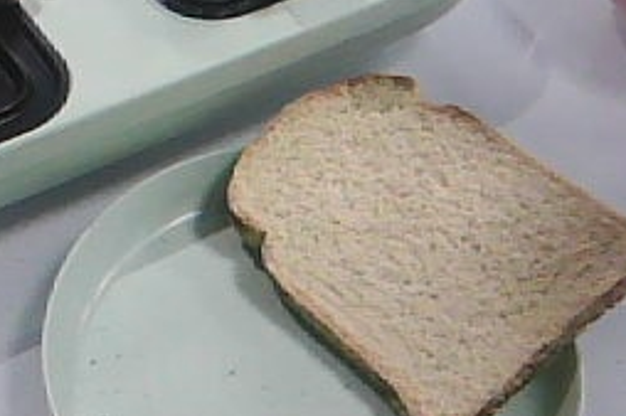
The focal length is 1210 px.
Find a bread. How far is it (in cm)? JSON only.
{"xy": [444, 259], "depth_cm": 43.9}
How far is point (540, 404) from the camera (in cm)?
42.9
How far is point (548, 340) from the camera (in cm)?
41.6
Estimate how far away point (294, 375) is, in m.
0.43
